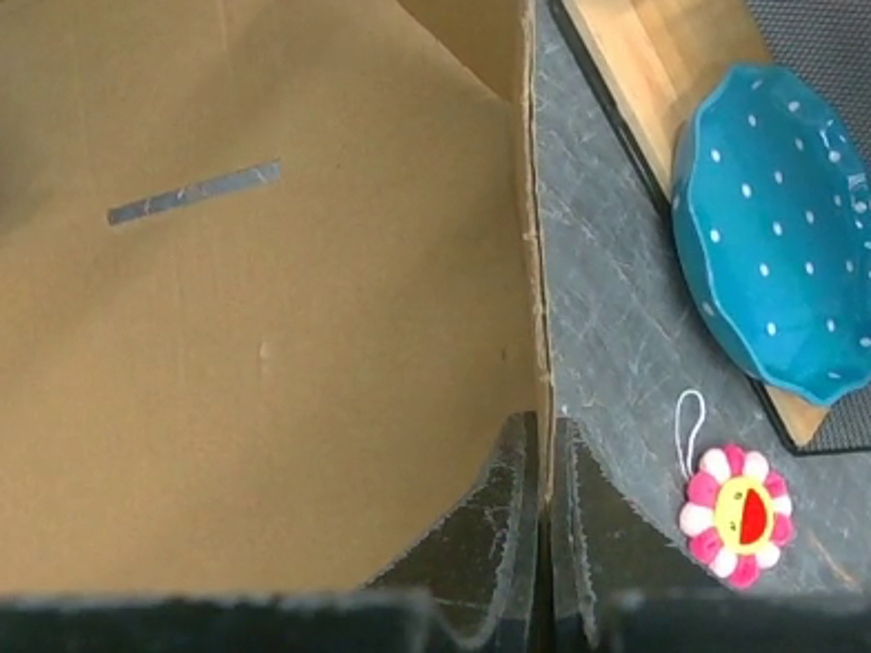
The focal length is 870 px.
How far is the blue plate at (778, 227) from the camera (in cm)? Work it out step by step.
Real size ≈ 19.1 cm
Edge pixels: (726, 74), (835, 401)
Size in the image = √((835 - 726)² + (401 - 74)²) = 345 px
Distance from the camera = focal length · real size / size in the image = 870 · 19.1 / 345 = 48.2 cm
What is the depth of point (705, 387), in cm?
47.3
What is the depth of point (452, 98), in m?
0.18
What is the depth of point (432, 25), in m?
0.18
